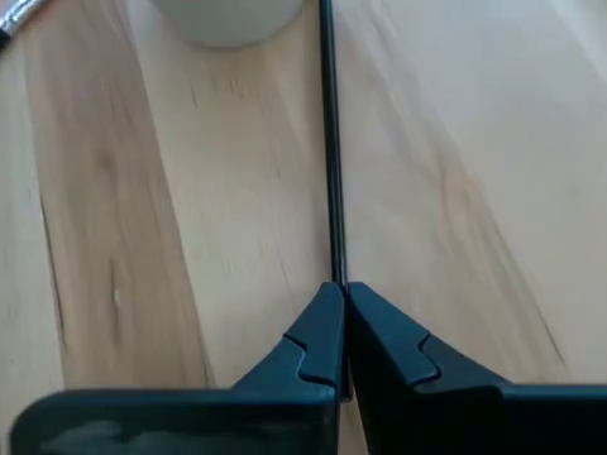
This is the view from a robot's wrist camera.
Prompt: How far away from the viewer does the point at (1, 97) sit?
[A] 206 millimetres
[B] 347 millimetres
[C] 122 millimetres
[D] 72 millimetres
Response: C

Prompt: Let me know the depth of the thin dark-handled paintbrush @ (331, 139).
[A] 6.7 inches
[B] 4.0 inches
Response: B

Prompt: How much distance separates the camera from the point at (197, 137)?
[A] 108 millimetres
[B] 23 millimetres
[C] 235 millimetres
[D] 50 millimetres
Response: A

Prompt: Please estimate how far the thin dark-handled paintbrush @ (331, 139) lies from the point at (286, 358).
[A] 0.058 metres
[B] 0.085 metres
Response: A

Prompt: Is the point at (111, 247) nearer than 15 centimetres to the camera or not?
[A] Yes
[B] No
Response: A

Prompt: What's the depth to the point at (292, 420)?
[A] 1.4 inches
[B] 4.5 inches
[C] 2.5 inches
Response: A

